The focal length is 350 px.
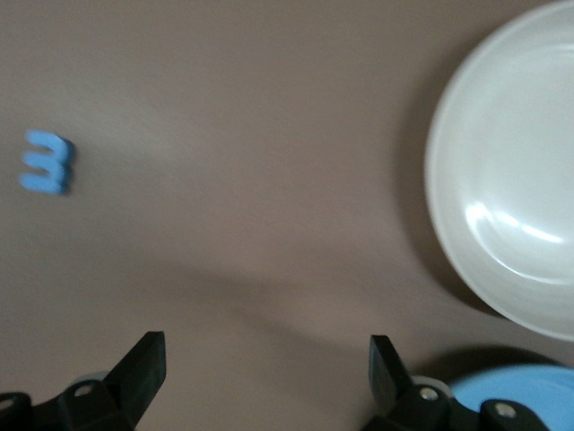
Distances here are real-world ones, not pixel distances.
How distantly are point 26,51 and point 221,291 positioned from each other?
0.649ft

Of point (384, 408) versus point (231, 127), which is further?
point (231, 127)

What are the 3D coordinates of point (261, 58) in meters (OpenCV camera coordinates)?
(-0.018, -0.103, 0.223)

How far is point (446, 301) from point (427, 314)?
1.5 centimetres

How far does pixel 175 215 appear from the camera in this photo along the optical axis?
8.85 inches

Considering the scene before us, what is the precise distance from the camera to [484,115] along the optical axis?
0.219 meters

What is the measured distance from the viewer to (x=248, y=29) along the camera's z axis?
22.2 cm

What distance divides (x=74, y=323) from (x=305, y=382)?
0.156 metres

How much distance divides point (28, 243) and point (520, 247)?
0.318 m

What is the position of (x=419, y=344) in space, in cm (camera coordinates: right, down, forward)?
(8.6, 8.3, 22.8)

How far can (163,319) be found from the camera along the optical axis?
22.6 cm

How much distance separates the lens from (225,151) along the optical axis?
0.224 m

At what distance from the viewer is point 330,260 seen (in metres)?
0.227

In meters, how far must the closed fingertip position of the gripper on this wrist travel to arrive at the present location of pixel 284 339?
0.066

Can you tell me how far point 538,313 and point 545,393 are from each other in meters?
0.056

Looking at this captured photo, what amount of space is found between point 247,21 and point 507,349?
0.899 feet

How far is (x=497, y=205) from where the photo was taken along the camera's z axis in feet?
0.726

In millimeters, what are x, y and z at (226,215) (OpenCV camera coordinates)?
(-41, -2, 225)

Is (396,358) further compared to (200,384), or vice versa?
(200,384)

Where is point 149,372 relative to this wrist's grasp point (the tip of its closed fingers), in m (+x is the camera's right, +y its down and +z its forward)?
(-0.044, -0.003, -0.030)

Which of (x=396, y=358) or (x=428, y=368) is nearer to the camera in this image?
(x=396, y=358)

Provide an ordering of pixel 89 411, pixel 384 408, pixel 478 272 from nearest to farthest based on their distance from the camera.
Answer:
pixel 89 411 → pixel 384 408 → pixel 478 272

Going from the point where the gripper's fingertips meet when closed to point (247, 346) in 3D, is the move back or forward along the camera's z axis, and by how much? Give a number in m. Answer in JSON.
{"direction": "forward", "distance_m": 0.063}

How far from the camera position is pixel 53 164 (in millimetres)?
218

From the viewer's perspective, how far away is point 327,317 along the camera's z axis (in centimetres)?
22.8

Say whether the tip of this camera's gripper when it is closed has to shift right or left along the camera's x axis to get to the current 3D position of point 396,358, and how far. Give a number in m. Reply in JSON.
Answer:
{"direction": "right", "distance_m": 0.049}

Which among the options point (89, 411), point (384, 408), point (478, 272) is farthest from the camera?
point (478, 272)
